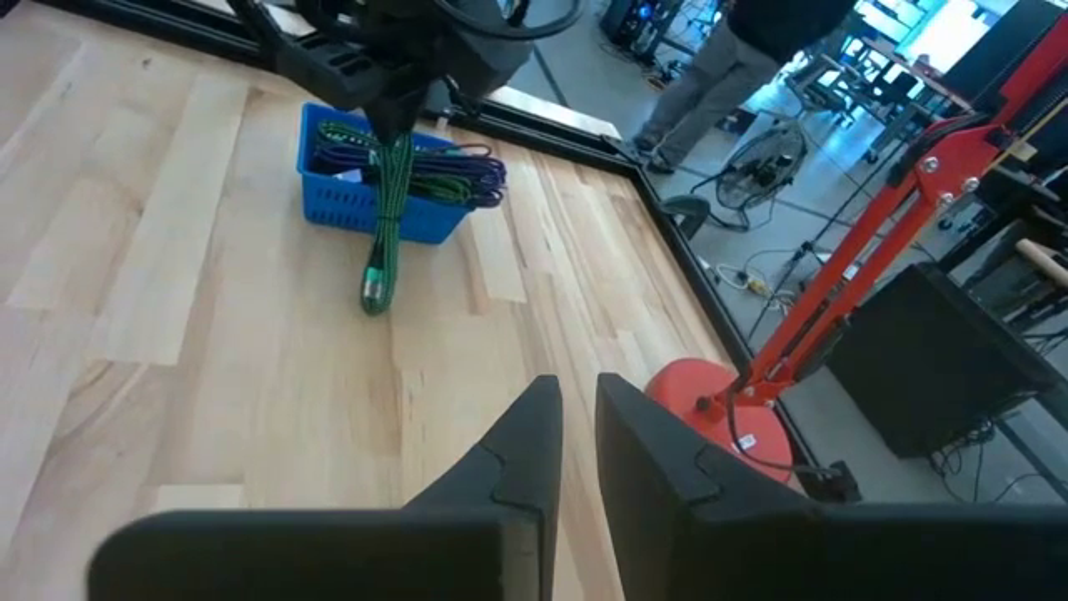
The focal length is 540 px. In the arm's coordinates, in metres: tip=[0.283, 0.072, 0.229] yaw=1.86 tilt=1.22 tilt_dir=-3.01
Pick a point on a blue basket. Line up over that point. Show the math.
Blue basket: pixel (339, 201)
Going straight down, the gripper lands: below the image
Gap right in the image: about -0.095 m
Gap up in the image: about 0.319 m
Image right, in the arm's axes = (cos(yaw), sin(yaw)) = (cos(1.86), sin(1.86)) = (-0.285, 0.958)
Image up, in the arm's axes = (-sin(yaw), cos(yaw)) = (-0.958, -0.285)
Move = gap right * image right + gap up * image up = -0.095 * (-0.285, 0.958) + 0.319 * (-0.958, -0.285) = (-0.279, -0.182) m
Goal = tip + move = (0.283, 0.072) + (-0.279, -0.182) = (0.004, -0.110) m
Distance to move = sqrt((-0.279)^2 + (-0.182)^2) = 0.333 m
Lined up to begin with (within 0.02 m)? 0.333 >= 0.02, so no
